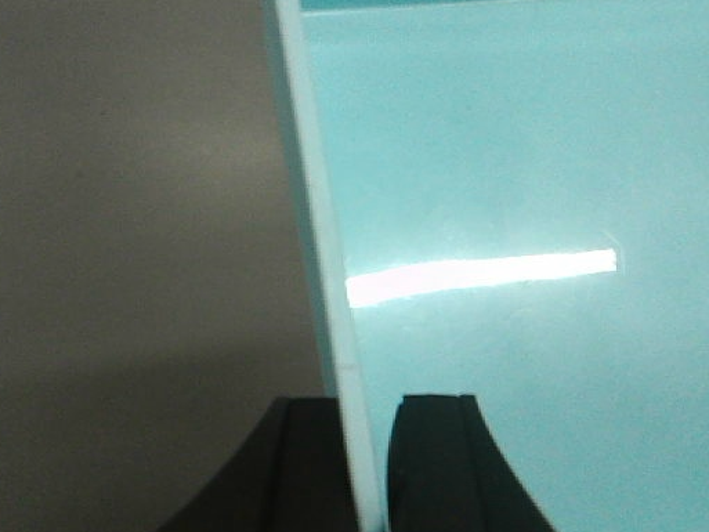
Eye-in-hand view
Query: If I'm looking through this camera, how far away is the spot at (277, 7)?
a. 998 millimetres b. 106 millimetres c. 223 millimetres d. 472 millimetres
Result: b.
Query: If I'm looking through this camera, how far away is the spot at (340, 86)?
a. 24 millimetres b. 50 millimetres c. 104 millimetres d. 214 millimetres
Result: d.
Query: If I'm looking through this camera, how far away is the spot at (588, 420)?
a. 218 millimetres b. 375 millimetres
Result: a.
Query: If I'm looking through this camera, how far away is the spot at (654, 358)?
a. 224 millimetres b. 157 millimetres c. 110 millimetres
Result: a.
